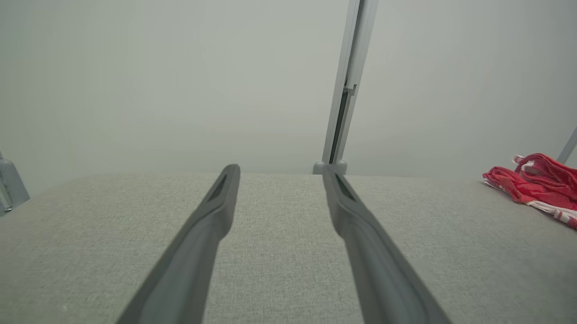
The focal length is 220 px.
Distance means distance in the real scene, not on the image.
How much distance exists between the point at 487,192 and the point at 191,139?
785 millimetres

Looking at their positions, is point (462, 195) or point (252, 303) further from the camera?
point (462, 195)

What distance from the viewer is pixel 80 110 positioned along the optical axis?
24.92 inches

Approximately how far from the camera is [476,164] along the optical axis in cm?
88.4

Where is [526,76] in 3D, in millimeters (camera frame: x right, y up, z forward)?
(839, 335, 721)

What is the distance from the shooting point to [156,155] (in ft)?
2.369

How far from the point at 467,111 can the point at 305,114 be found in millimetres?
593

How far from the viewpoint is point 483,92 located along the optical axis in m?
0.738

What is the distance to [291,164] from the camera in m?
0.789

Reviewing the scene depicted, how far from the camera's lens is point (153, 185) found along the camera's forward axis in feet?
1.209

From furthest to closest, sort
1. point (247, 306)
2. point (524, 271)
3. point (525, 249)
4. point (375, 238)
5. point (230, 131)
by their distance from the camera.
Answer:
1. point (230, 131)
2. point (525, 249)
3. point (524, 271)
4. point (247, 306)
5. point (375, 238)

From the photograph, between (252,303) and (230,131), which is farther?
(230,131)

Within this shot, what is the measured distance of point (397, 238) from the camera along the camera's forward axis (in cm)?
27.9

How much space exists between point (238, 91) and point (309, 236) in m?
0.529

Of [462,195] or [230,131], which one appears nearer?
[462,195]

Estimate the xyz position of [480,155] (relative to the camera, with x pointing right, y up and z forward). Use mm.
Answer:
(785, 65, 865)

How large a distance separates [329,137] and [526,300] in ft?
2.013

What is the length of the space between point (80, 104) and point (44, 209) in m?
0.504

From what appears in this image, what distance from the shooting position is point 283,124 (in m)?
0.716

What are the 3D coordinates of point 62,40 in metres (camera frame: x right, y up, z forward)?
(-0.608, 0.351, 0.547)

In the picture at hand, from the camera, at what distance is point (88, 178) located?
384 mm

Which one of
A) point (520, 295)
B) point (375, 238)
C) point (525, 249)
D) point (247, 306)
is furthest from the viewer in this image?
point (525, 249)

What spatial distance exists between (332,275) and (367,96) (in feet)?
2.084
